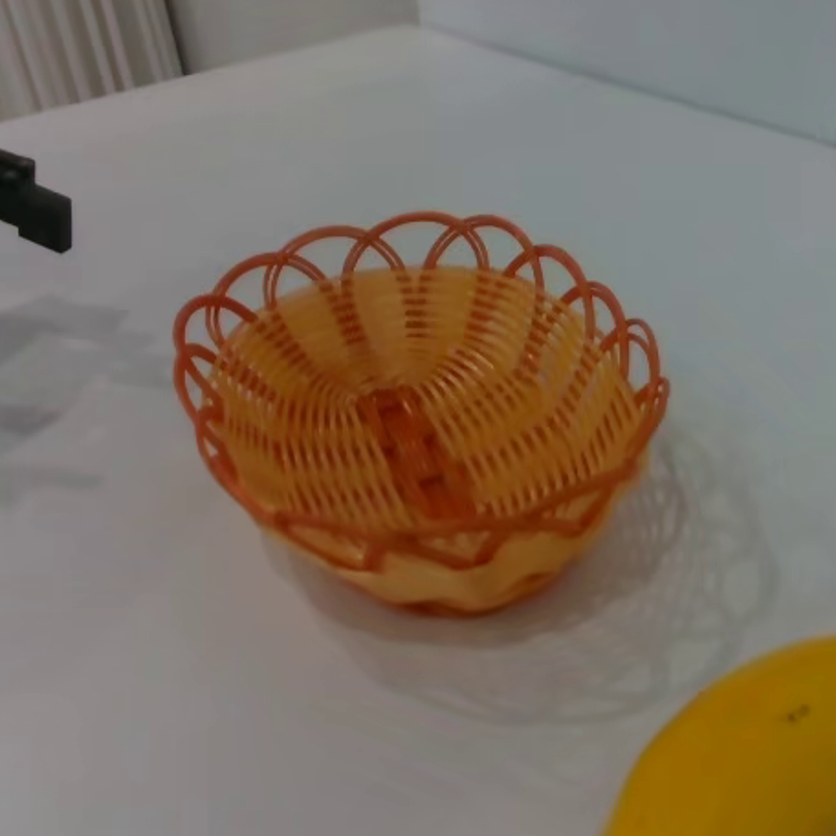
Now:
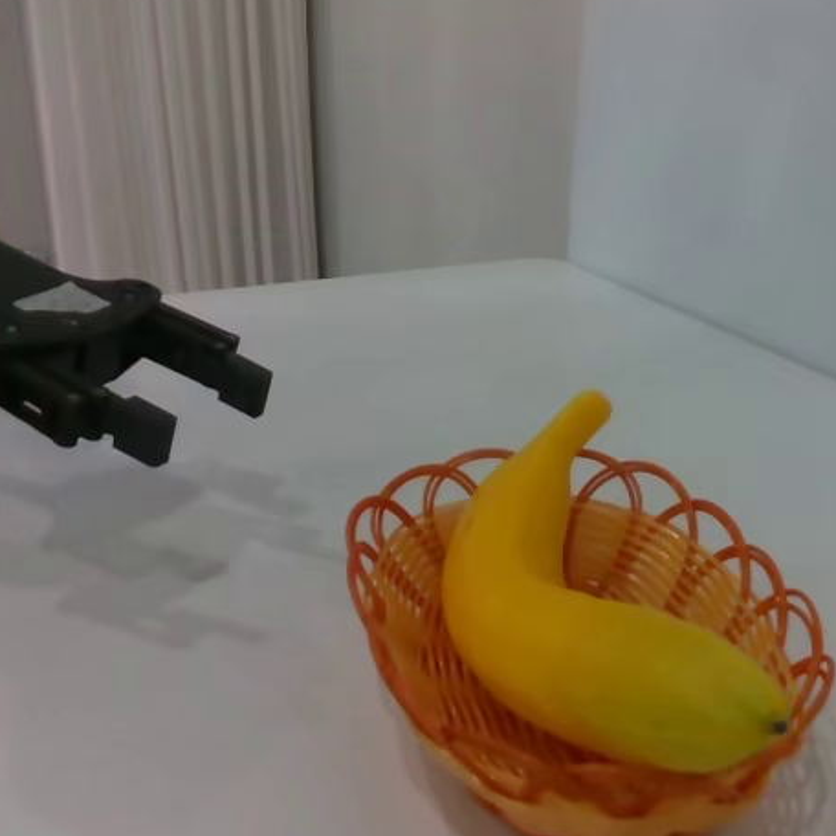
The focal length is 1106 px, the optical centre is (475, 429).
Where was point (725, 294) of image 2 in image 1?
[581, 34]
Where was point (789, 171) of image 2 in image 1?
out of view
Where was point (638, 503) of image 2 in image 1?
[484, 259]
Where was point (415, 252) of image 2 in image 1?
[277, 46]
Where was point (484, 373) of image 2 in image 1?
[336, 156]
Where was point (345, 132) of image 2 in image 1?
out of view
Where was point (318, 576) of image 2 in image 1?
[169, 389]
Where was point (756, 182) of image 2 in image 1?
out of view
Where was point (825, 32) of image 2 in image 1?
out of view
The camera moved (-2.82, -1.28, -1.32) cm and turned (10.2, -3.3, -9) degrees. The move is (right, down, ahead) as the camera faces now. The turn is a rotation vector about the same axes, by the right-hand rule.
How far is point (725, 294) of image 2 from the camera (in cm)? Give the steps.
Same point in image 1: (581, 34)
Lens distortion: small
With the camera's turn undone = (581, 34) rotated by (-10.2, 3.3, 9) degrees = (683, 267)
Shift in x = 683 - 725 = -42 px
Pixels from centre = 683 - 475 = 208 px
Depth = (focal length * move right - pixels from centre * move ahead) / shift = (1106 * (-2.82) - 208 * (-1.32)) / (-42) = (-3118.92 - (-274.56)) / (-42) = -2844.36 / (-42) = 67.7 cm
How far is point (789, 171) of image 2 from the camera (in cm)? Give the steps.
Same point in image 1: out of view, so can't triangulate
Depth by eye: about 60.5 cm
